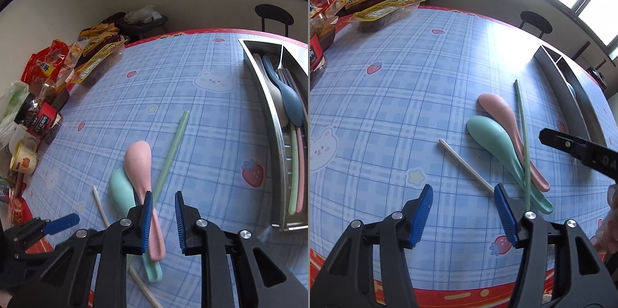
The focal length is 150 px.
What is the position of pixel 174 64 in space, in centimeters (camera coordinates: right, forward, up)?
(3.9, 24.9, 17.8)

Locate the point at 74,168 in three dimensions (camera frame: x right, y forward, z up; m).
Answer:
(-0.150, 0.245, -0.026)

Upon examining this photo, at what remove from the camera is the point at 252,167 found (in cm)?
12.7

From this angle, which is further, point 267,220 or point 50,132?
point 50,132

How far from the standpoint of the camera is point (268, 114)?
0.121 meters

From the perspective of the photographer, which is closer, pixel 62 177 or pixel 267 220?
pixel 267 220

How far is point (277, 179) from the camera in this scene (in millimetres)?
98

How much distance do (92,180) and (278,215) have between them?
0.240 meters

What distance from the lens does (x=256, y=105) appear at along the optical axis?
0.149m

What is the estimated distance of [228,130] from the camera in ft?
0.506

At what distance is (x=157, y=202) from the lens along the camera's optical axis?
15.6 centimetres

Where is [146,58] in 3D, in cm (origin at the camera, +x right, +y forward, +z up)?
(-2.2, 30.8, 24.0)

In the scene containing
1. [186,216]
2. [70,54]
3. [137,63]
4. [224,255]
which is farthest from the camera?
[70,54]

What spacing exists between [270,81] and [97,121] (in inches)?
12.14

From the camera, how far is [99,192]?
19.7 centimetres

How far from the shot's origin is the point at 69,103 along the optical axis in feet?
1.294

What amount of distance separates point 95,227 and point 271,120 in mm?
253

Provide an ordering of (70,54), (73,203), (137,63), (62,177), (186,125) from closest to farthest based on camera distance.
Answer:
(186,125) → (73,203) → (62,177) → (137,63) → (70,54)

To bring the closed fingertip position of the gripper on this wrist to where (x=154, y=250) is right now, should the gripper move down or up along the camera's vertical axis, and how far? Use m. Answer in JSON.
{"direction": "down", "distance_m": 0.055}

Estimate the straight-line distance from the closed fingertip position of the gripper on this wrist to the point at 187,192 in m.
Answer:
0.032

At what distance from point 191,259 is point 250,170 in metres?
0.110

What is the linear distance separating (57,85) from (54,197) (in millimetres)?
545

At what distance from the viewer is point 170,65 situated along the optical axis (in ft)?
0.832

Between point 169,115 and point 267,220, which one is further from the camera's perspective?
point 169,115

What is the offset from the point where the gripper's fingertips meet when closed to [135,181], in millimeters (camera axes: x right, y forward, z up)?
(-31, 34, 9)

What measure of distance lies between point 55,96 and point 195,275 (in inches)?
21.82

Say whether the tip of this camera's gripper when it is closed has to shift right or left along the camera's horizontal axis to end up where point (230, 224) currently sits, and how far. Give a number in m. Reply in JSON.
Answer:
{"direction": "right", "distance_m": 0.065}
